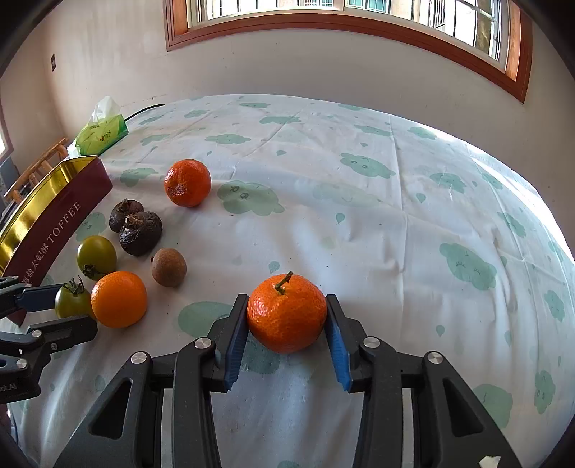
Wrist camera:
The distance from the camera to the point at <329, 190> is 18 cm.
Looking at the point at <328, 240> and the point at <380, 351>, what sits nearer the lens is the point at <380, 351>.
The straight-line distance between the point at <329, 190> and the point at <290, 61> is 76 cm.
Relative to the point at <353, 175>, the point at <238, 131> is further back by 8 cm.
The point at <290, 61> sits 61 cm from the camera.
Along the camera's viewing axis, the point at <256, 151> is 25 cm out.
Measured in 3D, the distance from the point at <256, 151> to the point at <380, 351> is 24 cm.
